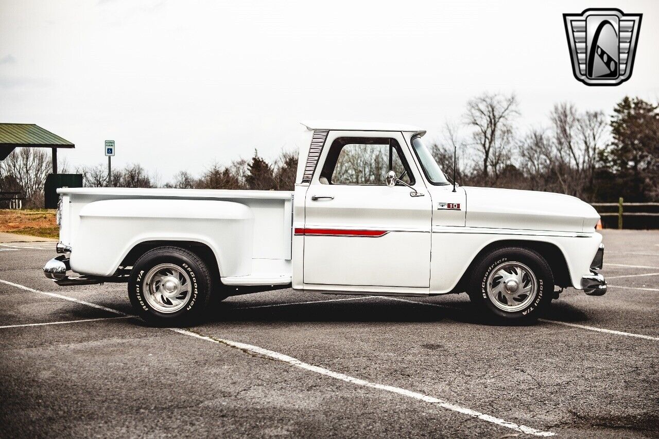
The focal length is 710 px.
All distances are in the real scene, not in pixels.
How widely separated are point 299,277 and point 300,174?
1.05 m

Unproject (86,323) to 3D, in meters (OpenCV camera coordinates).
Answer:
(-2.50, 1.07, 7.30)

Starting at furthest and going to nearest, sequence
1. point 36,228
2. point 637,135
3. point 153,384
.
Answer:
point 637,135
point 36,228
point 153,384

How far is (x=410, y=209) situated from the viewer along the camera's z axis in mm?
7125

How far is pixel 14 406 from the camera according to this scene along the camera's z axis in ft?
14.7

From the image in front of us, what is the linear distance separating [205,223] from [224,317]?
131 cm

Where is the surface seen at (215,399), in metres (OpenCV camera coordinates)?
(-0.75, 1.18, 4.67)

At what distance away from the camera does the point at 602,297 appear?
9.68 meters

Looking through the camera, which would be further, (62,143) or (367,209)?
(62,143)

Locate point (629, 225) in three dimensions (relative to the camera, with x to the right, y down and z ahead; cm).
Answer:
(1869, 38, 4416)

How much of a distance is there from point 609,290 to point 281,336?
5820mm

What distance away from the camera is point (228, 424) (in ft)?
13.7

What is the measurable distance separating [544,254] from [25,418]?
528 cm

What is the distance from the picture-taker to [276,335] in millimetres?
6816

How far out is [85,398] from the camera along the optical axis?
15.2 ft

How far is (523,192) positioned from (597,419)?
11.6 ft

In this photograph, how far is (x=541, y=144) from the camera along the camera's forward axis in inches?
2393

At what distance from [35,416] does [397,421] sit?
7.17 ft

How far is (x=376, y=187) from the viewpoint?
7.21 m

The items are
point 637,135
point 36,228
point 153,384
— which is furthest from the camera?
point 637,135

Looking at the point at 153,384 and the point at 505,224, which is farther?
the point at 505,224

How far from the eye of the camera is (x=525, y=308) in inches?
284

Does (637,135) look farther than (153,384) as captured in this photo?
Yes
